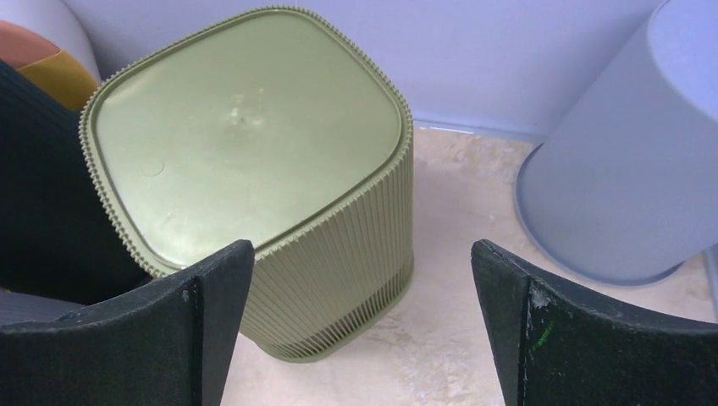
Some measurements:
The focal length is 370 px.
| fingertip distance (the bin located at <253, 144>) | 0.13 m |
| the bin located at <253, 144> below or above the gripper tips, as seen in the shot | above |
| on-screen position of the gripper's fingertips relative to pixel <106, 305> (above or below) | above |
